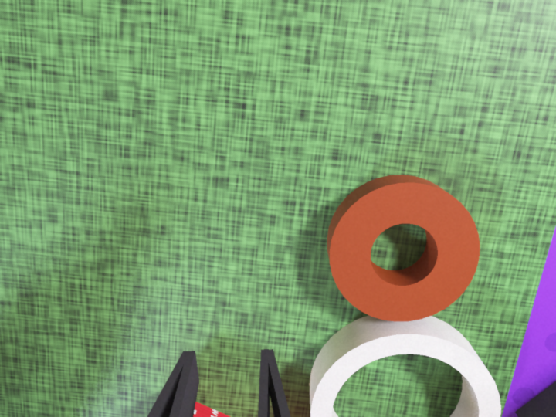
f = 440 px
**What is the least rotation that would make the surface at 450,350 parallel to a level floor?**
around 0 degrees

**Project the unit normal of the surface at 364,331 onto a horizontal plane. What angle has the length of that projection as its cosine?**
around 0 degrees

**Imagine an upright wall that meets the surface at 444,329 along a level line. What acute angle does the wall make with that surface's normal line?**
around 90 degrees

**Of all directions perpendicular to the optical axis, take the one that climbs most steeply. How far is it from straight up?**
around 75 degrees

